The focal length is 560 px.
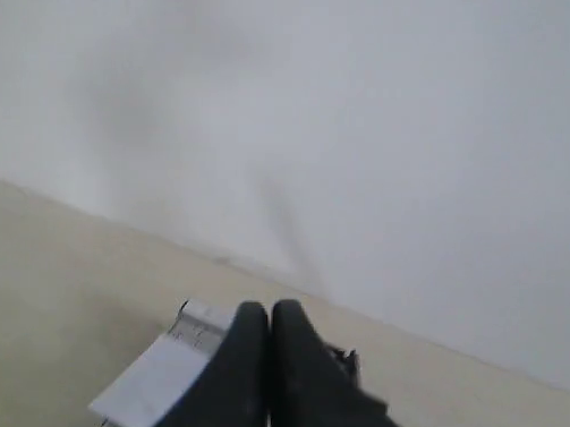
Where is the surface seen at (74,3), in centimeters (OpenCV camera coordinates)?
(-24.1, -24.0, 62.9)

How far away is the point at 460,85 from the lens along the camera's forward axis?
1.781ft

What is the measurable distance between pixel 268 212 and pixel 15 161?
14.42 inches

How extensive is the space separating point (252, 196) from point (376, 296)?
0.636ft

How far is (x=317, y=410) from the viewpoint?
77 mm

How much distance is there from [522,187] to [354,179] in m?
0.171

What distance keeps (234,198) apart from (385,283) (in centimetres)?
20.9

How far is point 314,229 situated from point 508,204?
0.214 meters

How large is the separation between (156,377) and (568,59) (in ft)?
1.521

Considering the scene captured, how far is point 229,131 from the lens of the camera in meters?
0.642

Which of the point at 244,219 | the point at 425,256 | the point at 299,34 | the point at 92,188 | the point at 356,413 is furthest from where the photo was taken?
the point at 92,188

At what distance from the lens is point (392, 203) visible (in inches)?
24.52

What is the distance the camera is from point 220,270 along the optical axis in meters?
0.722

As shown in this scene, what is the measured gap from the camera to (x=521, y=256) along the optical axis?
1.993 feet

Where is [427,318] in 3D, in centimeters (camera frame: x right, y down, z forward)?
(17.0, 12.5, 67.8)

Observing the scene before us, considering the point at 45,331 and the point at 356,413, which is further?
the point at 45,331

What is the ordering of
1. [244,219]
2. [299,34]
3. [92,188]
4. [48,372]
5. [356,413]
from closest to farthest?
[356,413], [48,372], [299,34], [244,219], [92,188]

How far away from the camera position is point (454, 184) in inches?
23.28

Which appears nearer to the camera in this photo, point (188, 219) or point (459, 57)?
point (459, 57)

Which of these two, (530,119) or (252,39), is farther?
(252,39)

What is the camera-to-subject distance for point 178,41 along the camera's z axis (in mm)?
611

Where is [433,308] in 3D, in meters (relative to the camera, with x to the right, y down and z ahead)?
(0.175, 0.112, 0.670)

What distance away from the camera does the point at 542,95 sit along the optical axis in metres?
0.527
